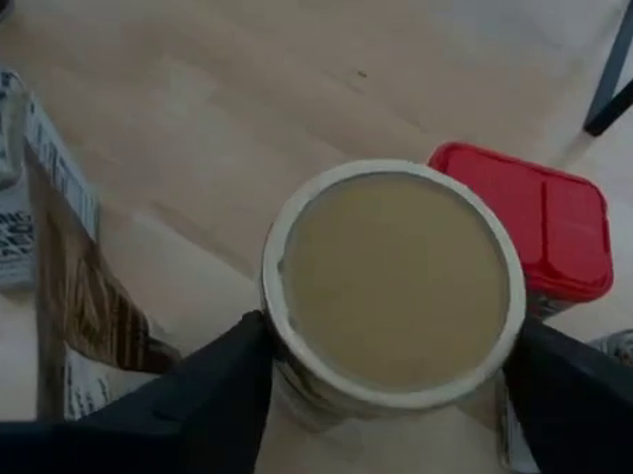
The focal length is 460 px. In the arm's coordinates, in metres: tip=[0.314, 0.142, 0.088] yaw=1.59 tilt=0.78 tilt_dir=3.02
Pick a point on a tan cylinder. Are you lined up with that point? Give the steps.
Tan cylinder: pixel (393, 284)
Spot straight below the gripper: (390, 328)
Error right in the image ≈ -0.004 m
Error up in the image ≈ 0.004 m
Image right, in the arm's axes = (cos(yaw), sin(yaw)) = (cos(1.59), sin(1.59)) = (-0.019, 1.000)
Image up, in the arm's axes = (-sin(yaw), cos(yaw)) = (-1.000, -0.019)
Move = error right * image right + error up * image up = -0.004 * (-0.019, 1.000) + 0.004 * (-1.000, -0.019) = (-0.004, -0.004) m
Target = tip + move = (0.314, 0.142) + (-0.004, -0.004) = (0.310, 0.138) m
Distance to move = sqrt((-0.004)^2 + (-0.004)^2) = 0.006 m
Lined up (within 0.02 m)? 0.006 < 0.02, so yes
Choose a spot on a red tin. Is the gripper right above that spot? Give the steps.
Red tin: pixel (537, 237)
Spot straight below the gripper: (390, 328)
Error right in the image ≈ 0.055 m
Error up in the image ≈ 0.036 m
Image right, in the arm's axes = (cos(yaw), sin(yaw)) = (cos(1.59), sin(1.59)) = (-0.019, 1.000)
Image up, in the arm's axes = (-sin(yaw), cos(yaw)) = (-1.000, -0.019)
Move = error right * image right + error up * image up = 0.055 * (-0.019, 1.000) + 0.036 * (-1.000, -0.019) = (-0.037, 0.054) m
Target = tip + move = (0.314, 0.142) + (-0.037, 0.054) = (0.277, 0.196) m
Distance to move = sqrt((-0.037)^2 + 0.054^2) = 0.065 m
Lined up (within 0.02 m)? 0.065 >= 0.02, so no
